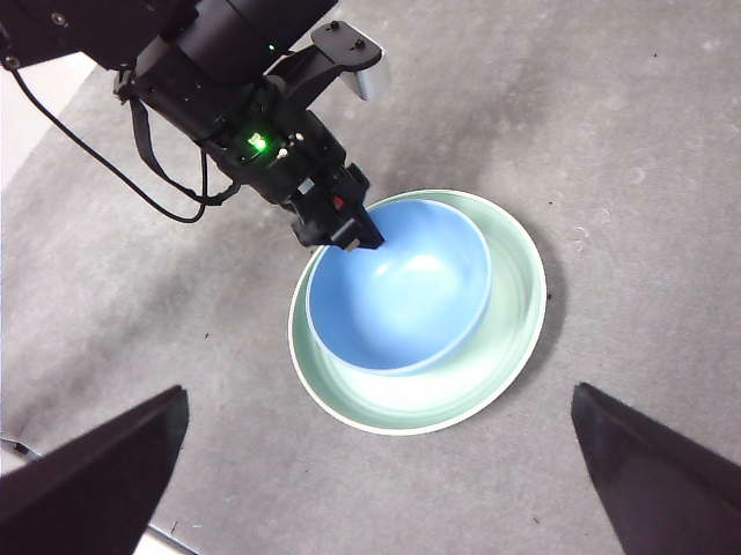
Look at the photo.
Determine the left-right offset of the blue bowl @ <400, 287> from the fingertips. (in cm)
1.6 centimetres to the right
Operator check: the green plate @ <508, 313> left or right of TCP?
right
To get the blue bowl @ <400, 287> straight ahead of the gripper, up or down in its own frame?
down
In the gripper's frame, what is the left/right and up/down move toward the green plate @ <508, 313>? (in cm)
9.3 centimetres to the right, 9.0 centimetres down
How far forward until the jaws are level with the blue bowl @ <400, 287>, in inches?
approximately 11.1 inches
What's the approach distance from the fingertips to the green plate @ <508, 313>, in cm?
approximately 23.7 centimetres
